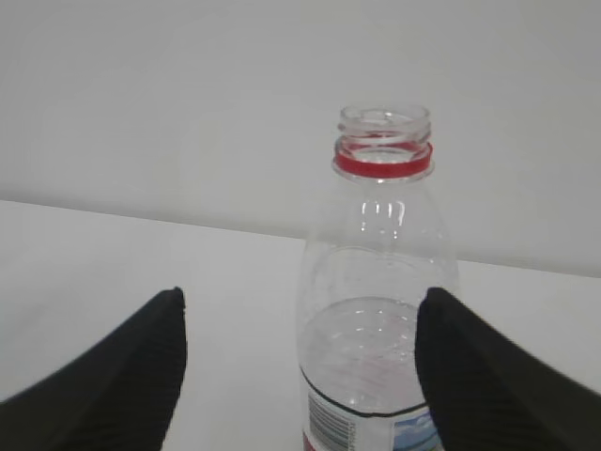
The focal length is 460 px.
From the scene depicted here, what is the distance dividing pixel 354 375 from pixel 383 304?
1.09 inches

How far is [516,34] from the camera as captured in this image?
354 mm

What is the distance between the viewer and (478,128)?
1.299 feet

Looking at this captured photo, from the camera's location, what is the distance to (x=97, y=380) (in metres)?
0.078

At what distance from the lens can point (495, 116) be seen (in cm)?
38.8

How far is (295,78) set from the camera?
1.372 ft

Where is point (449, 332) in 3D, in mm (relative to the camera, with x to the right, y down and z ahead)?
(30, 26, 96)

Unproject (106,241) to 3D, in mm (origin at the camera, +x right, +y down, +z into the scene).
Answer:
(-213, 36, 504)

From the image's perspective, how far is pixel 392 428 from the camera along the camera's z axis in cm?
16.7

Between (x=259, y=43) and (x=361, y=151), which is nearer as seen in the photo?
(x=361, y=151)

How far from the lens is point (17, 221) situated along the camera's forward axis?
55.9cm

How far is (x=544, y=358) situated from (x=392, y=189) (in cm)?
26.6

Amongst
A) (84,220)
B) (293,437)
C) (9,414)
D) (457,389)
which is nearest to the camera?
(9,414)

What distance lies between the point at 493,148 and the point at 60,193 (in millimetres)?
495

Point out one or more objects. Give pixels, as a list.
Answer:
- bottle (380,283)

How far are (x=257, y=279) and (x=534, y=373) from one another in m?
0.365

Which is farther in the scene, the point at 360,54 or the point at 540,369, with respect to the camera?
the point at 360,54

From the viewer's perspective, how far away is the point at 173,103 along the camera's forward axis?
0.466 m
